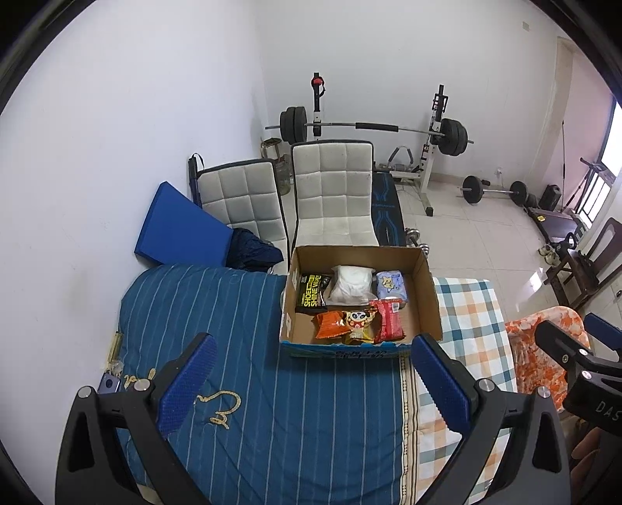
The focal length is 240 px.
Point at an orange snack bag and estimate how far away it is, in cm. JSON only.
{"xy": [329, 324], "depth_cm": 51.5}
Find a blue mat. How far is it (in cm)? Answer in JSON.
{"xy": [175, 233], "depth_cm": 76.8}
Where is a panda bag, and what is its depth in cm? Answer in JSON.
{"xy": [360, 322], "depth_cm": 51.7}
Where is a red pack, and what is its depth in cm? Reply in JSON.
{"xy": [391, 321], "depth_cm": 51.6}
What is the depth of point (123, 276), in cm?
58.6
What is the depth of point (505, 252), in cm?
156.6
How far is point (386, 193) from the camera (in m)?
1.743
